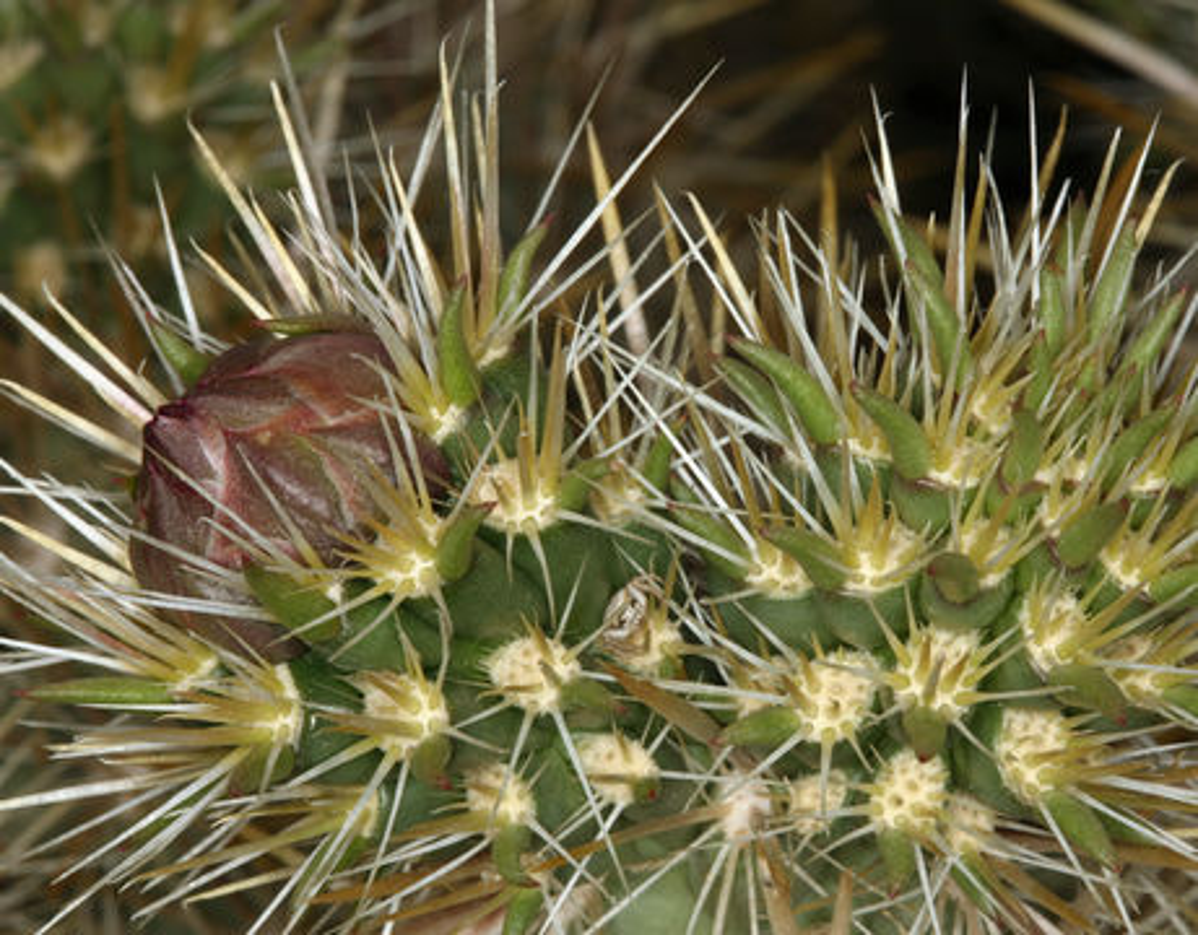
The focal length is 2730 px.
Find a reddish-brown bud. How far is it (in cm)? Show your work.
Position in the image: (263, 471)
Endpoints: (165, 593), (372, 336)
Apparent size = √((372 - 165)² + (593 - 336)²) = 330 px
Real size ≈ 2.1 cm
Distance from the camera = focal length · real size / apparent size = 2730 · 2.1 / 330 = 17.4 cm
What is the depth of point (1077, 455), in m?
0.18
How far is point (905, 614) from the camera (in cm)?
17.7
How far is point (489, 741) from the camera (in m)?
0.18
